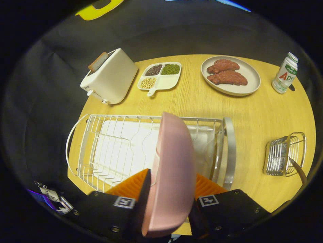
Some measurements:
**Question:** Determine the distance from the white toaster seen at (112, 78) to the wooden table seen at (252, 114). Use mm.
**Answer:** 447 mm

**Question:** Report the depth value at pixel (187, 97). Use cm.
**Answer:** 32.1 cm

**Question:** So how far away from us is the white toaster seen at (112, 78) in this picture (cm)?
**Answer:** 33.0 cm

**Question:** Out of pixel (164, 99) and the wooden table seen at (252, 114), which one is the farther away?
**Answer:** pixel (164, 99)

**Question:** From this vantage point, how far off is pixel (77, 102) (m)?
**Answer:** 0.719 m

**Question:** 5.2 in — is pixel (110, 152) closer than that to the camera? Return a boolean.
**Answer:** false

